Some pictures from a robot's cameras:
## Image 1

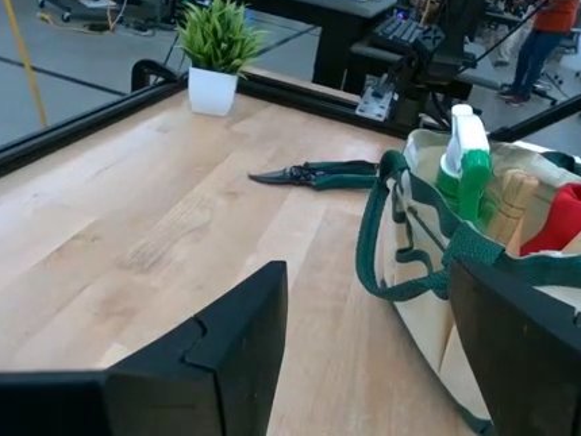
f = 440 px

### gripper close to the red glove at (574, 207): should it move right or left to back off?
left

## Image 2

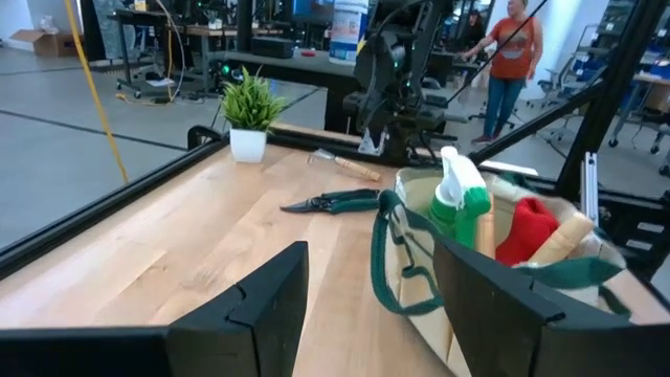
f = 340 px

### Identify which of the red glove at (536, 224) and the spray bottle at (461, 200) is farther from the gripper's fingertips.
red glove

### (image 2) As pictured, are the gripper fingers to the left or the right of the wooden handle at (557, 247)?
left

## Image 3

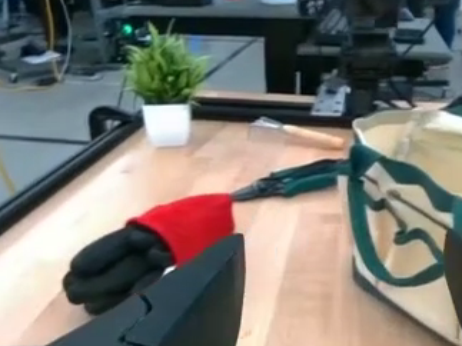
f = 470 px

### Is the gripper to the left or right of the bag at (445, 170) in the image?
left

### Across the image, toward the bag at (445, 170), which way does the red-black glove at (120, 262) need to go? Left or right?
right

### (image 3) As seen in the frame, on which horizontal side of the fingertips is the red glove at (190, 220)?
left

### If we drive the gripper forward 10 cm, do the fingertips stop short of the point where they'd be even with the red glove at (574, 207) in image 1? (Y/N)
Y

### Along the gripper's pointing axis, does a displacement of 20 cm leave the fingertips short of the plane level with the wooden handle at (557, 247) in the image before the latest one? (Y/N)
N

